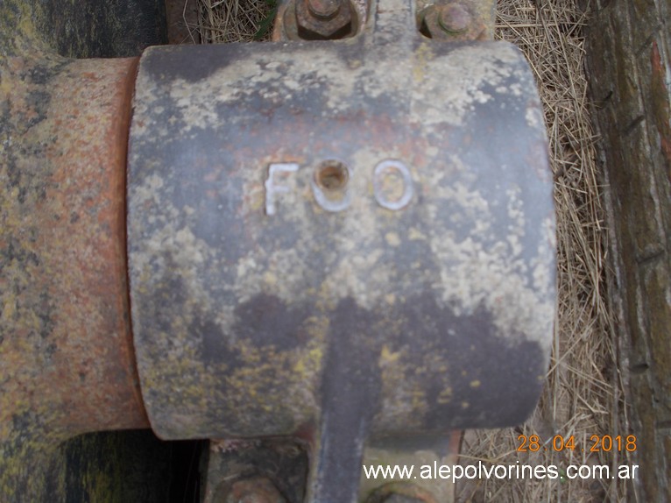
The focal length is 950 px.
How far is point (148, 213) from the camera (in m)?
0.471
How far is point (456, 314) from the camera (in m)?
0.472
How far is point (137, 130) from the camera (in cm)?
48.6
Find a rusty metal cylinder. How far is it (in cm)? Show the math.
Location: (338, 239)
Edges: (131, 239), (552, 239)
Span in pixels = 552 − 131 = 421 px
Actual span ≈ 21.0 cm
Depth = focal length × actual span ÷ span in pixels = 950 × 21.0 ÷ 421 = 47.4 cm
